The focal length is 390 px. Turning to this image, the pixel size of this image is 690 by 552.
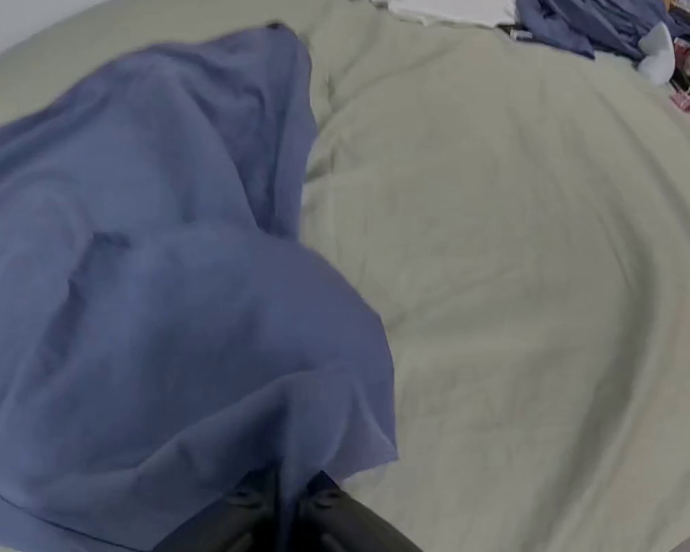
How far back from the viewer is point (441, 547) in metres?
0.121

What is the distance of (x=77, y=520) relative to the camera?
0.400ft

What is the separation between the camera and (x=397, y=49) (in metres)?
0.336

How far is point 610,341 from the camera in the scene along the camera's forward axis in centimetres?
16.7

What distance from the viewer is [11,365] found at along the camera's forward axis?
6.12 inches

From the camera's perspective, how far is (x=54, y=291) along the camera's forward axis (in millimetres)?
180

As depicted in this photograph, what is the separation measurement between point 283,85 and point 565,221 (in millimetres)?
213

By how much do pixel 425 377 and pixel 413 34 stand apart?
35.5 centimetres

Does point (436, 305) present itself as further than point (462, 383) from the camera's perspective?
Yes

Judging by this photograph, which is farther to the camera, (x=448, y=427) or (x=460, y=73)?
(x=460, y=73)

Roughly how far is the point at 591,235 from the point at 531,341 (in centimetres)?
8.8

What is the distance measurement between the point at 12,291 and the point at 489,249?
279 mm

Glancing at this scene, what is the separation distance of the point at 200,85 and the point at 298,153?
11.1cm

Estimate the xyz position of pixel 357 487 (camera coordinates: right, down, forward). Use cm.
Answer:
(0.7, 8.0, 13.5)

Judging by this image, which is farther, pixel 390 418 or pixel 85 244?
pixel 85 244

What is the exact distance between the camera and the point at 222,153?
0.225 m

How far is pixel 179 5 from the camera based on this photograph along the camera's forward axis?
1.674 ft

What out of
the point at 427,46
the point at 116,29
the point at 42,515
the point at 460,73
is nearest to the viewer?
the point at 42,515

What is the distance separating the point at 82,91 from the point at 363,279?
330mm

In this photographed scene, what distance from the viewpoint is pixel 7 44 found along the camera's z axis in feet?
2.232

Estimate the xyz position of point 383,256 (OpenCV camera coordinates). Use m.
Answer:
(0.020, -0.010, 0.196)

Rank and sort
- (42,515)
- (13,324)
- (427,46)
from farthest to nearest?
(427,46) > (13,324) > (42,515)

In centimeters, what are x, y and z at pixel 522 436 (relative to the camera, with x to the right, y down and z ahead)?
(7.6, 6.4, 14.4)
